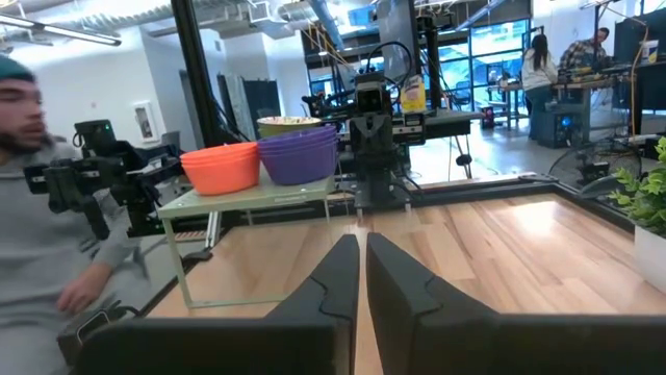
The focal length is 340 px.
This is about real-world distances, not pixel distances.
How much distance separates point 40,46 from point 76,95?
25.71 inches

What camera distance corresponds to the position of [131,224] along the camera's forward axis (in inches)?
34.77

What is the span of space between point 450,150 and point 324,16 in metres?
3.879

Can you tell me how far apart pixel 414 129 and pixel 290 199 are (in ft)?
0.927

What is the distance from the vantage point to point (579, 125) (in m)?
4.121

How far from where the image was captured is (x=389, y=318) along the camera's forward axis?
76mm

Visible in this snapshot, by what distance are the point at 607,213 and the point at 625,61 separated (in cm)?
458.3

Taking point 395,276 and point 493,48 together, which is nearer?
point 395,276

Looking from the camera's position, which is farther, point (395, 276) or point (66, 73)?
point (66, 73)

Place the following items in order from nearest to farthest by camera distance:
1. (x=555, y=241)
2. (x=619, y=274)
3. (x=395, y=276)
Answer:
(x=395, y=276)
(x=619, y=274)
(x=555, y=241)

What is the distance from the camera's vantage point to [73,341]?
0.382 m

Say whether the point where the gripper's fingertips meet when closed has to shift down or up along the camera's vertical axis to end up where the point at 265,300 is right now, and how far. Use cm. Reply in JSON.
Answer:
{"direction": "down", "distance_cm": 14.0}

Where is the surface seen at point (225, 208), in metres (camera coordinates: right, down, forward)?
(-0.140, 0.024, 0.452)

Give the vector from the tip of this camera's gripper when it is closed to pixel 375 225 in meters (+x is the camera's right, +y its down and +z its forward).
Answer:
(0.083, 0.053, 0.595)

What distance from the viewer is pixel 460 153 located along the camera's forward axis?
1404 mm

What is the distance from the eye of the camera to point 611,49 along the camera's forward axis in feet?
13.037

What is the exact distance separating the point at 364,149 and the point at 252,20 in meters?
4.728

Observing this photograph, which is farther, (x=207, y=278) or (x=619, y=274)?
(x=207, y=278)

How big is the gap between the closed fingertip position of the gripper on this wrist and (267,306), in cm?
40.3

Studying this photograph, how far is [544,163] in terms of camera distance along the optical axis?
3448 millimetres

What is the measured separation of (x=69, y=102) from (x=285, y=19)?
2.992 meters

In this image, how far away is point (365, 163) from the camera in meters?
0.772

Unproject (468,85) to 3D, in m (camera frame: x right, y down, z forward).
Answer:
(1.921, -1.453, 4.661)

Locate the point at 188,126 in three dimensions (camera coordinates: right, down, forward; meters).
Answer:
(-2.074, -0.943, 4.943)

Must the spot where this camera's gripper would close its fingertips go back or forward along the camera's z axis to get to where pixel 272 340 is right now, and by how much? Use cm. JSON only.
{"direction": "back", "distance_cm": 7.4}

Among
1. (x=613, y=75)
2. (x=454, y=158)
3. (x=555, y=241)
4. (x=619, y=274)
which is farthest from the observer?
(x=613, y=75)

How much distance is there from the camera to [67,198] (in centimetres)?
64.8
